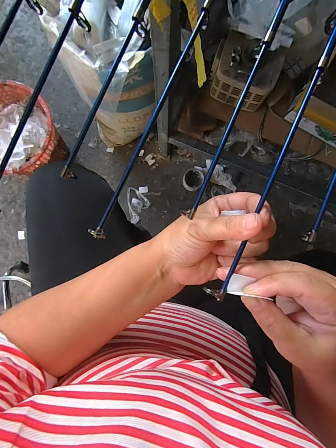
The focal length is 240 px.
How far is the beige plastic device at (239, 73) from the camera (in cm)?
80.4
